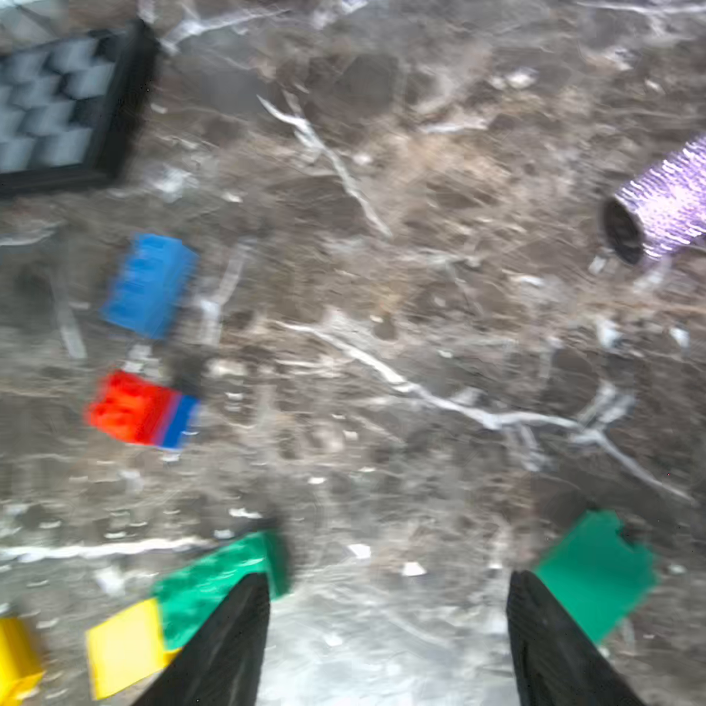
**Question:** In photo terms, if a rope tied to the blue brick at (159, 266) is pulled leftwards, does the blue brick at (159, 266) move away from the centre or toward the centre? Answer in JSON.
**Answer:** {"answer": "away from the centre"}

**Question:** Should a rope on the yellow brick at (127, 653) be pulled rightwards to centre it in the frame? Answer in JSON.
**Answer:** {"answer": "yes"}

**Question:** If the camera had to face the blue brick at (159, 266) squarely, which way would it rotate, left or right? Answer in JSON.
**Answer:** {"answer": "left"}

**Question:** Laying a cloth over one half of the frame, right or left, which half leaves the yellow brick at (127, 653) covered? Answer in JSON.
**Answer:** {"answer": "left"}

**Question:** Calling sorted(objects, key=lambda o: o.y) on pixel coordinates with y pointing down, which is first, the yellow brick at (127, 653) or the blue brick at (159, 266)? Answer in JSON.
**Answer:** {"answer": "the blue brick"}

